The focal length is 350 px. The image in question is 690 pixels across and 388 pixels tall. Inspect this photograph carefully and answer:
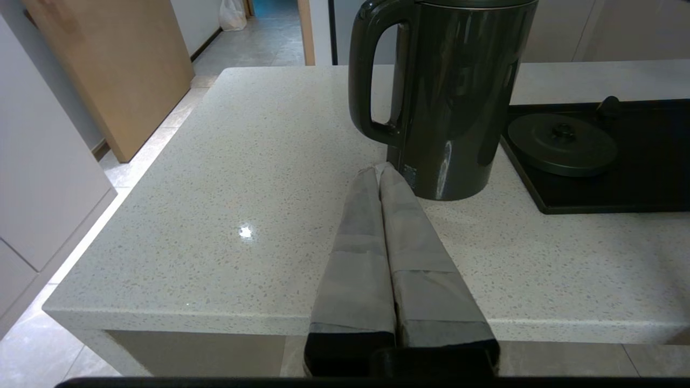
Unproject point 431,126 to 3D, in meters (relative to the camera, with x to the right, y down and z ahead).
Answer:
(0.096, -0.082, 0.390)

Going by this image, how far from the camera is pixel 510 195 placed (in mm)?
457

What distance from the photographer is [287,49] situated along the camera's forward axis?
3.838m

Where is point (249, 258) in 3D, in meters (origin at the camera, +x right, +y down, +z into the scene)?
(-0.108, 0.066, 0.401)

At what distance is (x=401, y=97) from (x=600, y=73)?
58.7 cm

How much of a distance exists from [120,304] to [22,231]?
5.282 feet

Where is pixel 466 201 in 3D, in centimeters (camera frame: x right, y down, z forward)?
(15.6, 0.2, 45.2)

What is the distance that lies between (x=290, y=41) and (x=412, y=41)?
4079mm

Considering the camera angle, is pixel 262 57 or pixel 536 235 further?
pixel 262 57

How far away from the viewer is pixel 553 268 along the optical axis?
369mm

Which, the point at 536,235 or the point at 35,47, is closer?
the point at 536,235

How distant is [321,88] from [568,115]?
45.5cm

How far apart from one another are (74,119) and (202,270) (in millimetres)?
2152

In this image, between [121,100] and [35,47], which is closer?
[35,47]

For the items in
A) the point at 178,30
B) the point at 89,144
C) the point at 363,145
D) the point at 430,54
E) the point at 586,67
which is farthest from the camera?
the point at 178,30

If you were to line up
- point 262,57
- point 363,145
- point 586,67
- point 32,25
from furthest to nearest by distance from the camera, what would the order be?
point 262,57 > point 32,25 > point 586,67 > point 363,145

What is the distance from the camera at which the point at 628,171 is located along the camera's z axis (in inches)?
18.56

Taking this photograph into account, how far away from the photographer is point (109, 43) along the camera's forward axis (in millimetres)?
2070

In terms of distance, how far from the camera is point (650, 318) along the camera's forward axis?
0.323m

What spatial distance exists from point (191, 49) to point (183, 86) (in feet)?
2.440

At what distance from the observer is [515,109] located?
1.962 feet

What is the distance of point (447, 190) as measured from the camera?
44.5cm

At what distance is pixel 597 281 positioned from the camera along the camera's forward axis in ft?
1.167
